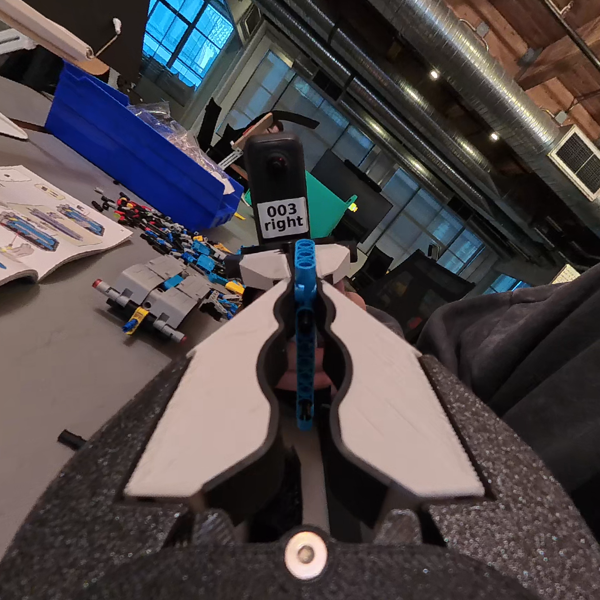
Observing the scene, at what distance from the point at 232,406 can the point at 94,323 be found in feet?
0.78

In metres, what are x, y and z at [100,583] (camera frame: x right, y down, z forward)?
(-0.026, 0.038, 0.047)

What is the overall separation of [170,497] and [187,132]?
0.72m

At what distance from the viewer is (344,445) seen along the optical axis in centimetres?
7.0

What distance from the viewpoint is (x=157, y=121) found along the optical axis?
2.270ft

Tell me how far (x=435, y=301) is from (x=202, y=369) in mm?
1523

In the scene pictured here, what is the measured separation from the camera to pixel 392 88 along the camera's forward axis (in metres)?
4.98

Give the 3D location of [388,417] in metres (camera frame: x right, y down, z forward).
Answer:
(0.019, 0.025, 0.076)

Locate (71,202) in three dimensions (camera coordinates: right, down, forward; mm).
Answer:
(-248, -103, 413)

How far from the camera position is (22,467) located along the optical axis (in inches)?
6.30

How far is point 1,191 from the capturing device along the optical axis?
331 millimetres

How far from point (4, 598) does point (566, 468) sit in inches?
12.89

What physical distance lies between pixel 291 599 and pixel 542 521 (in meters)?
0.04

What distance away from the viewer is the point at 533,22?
3484mm

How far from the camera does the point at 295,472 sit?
10.40 inches

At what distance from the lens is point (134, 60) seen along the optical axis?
0.57m

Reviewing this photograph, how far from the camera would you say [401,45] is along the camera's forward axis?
15.054ft

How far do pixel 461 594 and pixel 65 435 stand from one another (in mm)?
193
